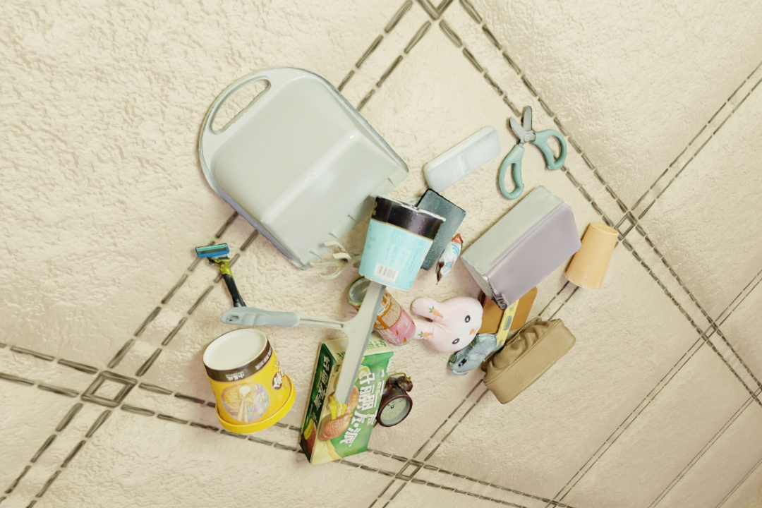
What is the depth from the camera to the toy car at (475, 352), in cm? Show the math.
Edge pixels: (451, 371), (496, 336)
Actual size parallel to the image plane ≈ 11.1 cm
Apparent size = √((496 - 451)² + (371 - 336)²) = 57 px
Focal length ≈ 650 px
Depth = focal length · actual size / apparent size = 650 · 11.1 / 57 = 126.6 cm
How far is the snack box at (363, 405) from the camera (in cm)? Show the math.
Edge pixels: (344, 338), (316, 464)
Actual size parallel to the image plane ≈ 22.7 cm
Apparent size = √((344 - 316)² + (464 - 338)²) = 129 px
Depth = focal length · actual size / apparent size = 650 · 22.7 / 129 = 114.4 cm
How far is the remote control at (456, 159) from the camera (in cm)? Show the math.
Edge pixels: (425, 182), (498, 136)
Actual size parallel to the image plane ≈ 13.5 cm
Apparent size = √((498 - 425)² + (182 - 136)²) = 86 px
Depth = focal length · actual size / apparent size = 650 · 13.5 / 86 = 102.0 cm
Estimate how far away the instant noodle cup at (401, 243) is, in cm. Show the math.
Edge pixels: (410, 205), (383, 285)
Actual size parallel to the image plane ≈ 12.2 cm
Apparent size = √((410 - 383)² + (285 - 205)²) = 84 px
Depth = focal length · actual size / apparent size = 650 · 12.2 / 84 = 94.4 cm
